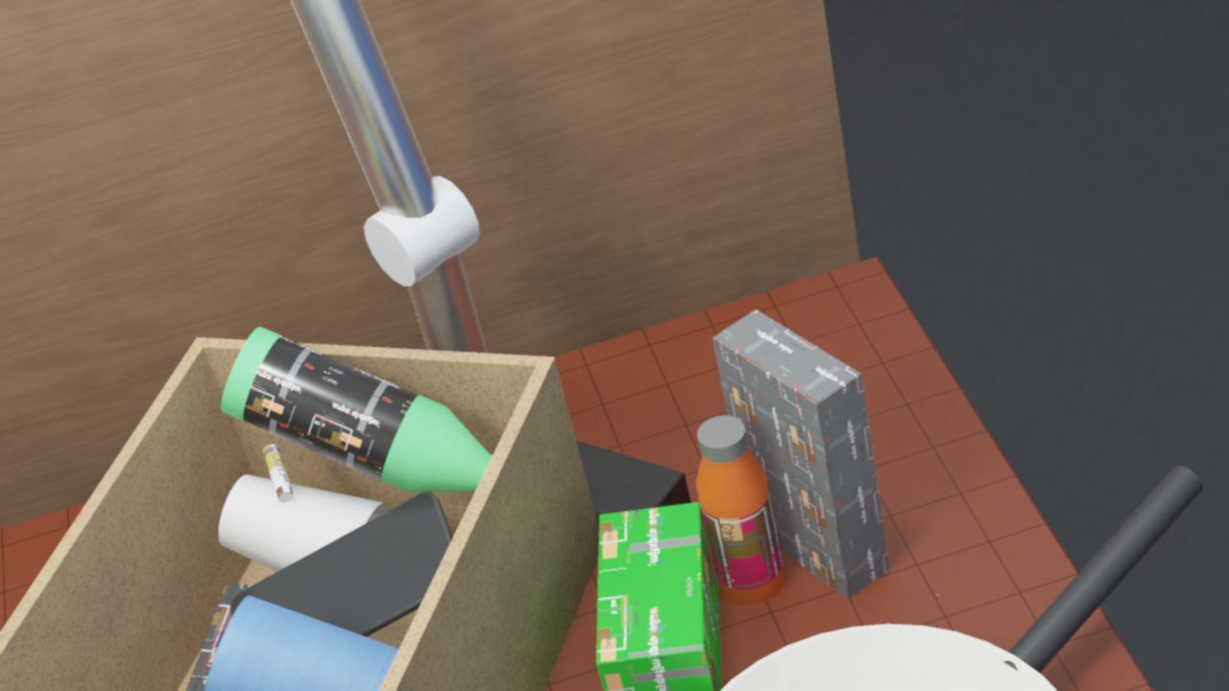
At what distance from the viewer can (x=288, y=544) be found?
1.376m

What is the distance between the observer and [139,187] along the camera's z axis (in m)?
1.565

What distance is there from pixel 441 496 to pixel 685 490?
0.167 m

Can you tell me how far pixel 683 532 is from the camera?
1341 millimetres

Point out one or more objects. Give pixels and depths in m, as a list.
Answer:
- phone (365,570): 1.339 m

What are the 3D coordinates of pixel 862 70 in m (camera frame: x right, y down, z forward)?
(0.394, -0.436, 3.378)

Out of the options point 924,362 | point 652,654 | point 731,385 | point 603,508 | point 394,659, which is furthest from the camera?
point 924,362

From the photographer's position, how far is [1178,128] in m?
3.105

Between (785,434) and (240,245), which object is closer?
(785,434)

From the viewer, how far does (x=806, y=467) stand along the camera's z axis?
133.1 cm

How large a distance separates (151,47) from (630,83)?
358 mm

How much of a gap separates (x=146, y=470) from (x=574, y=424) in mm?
334

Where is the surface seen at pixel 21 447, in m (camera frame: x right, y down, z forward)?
(-0.465, 0.080, 1.672)

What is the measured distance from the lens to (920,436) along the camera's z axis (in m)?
1.488

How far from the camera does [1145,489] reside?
2555 mm

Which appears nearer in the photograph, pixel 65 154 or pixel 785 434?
pixel 785 434

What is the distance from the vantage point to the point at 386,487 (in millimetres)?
1472

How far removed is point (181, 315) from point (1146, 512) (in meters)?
0.751
